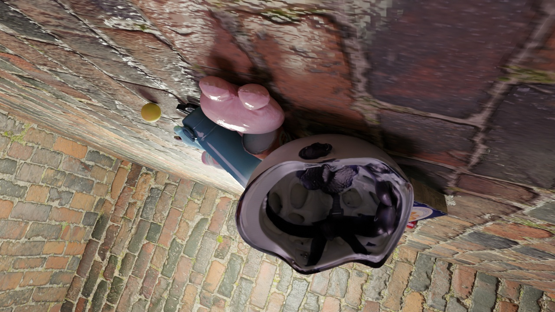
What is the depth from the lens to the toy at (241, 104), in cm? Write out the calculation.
Opposite edges: (200, 100), (284, 115)
Real size across the line of sight ≈ 11.6 cm
Apparent size = √((284 - 200)² + (115 - 100)²) = 85 px
Focal length ≈ 400 px
Depth = focal length · real size / apparent size = 400 · 11.6 / 85 = 54.6 cm
